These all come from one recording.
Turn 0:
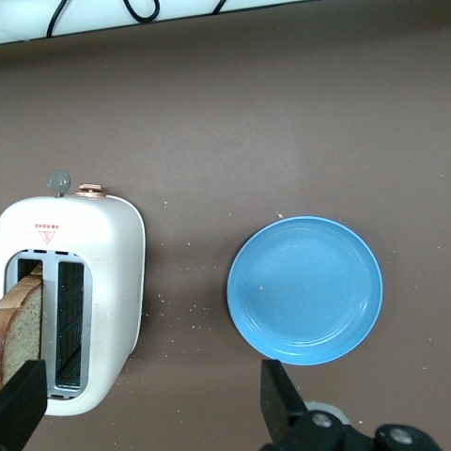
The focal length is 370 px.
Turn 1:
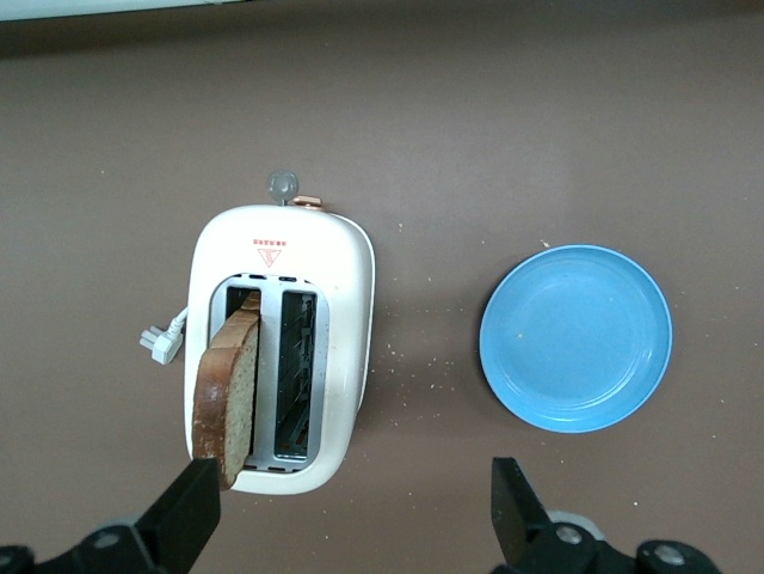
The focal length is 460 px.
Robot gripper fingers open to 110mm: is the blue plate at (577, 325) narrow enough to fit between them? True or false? false
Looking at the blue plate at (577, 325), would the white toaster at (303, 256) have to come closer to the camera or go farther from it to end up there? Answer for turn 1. farther
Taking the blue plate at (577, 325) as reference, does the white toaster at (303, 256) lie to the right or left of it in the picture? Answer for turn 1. left
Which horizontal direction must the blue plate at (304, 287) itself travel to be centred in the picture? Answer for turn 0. left
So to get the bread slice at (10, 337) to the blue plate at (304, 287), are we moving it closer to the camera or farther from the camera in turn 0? farther
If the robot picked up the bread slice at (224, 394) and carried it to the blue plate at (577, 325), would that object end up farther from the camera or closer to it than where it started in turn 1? farther
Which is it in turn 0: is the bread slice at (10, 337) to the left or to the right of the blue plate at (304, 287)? left
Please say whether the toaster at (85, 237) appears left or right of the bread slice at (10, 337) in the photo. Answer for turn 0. right
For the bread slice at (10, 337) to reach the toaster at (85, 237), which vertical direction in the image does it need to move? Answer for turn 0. up
